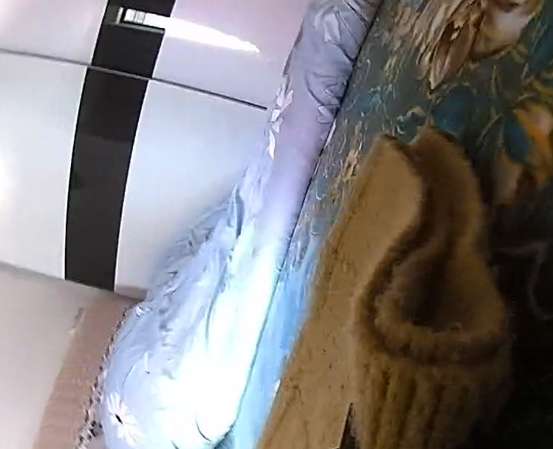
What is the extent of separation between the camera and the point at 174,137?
1912 millimetres

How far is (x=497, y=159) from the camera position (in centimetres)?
18.6

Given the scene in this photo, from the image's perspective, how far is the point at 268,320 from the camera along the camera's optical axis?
74.2 cm

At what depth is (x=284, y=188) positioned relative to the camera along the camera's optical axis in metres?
0.685

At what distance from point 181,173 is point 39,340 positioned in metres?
0.992

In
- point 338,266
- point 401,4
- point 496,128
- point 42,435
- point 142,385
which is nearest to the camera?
point 496,128

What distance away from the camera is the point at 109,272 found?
222.5 cm

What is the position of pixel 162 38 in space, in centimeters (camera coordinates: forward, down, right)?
(173.0, -76.6, -50.2)

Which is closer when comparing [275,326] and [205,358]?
[275,326]

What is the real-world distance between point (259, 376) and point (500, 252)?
0.622m

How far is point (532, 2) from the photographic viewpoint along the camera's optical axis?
0.617 ft

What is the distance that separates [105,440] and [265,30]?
5.189 feet

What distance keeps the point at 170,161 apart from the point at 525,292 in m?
1.923

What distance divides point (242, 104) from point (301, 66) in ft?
4.026

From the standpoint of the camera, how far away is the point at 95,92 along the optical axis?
1.819m

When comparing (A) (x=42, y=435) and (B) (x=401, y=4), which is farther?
(A) (x=42, y=435)

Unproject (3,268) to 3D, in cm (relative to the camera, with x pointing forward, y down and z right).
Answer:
(221.2, 16.7, -155.4)

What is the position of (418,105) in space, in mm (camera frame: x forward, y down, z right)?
(313, -89, 98)

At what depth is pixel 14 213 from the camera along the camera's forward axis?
207.8cm

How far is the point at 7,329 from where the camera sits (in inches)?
73.32

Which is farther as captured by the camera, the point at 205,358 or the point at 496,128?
the point at 205,358

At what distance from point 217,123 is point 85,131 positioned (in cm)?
61.2

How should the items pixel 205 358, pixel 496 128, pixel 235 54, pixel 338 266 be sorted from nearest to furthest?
pixel 496 128 → pixel 338 266 → pixel 205 358 → pixel 235 54
